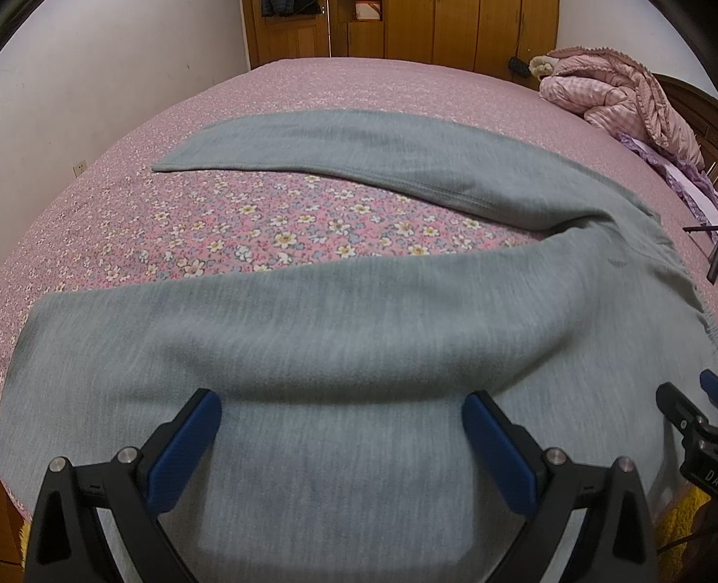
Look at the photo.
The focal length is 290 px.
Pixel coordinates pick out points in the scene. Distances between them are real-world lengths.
**dist the spot at pixel (189,331) to the spot at pixel (227,449)? A rough figure will do.**
5 cm

**dist the spot at pixel (518,128) to the spot at pixel (492,435)? A rough figure will do.**
49 cm

**dist the spot at pixel (232,81) to the spot at pixel (447,168)? A rough figure will do.**
78 cm

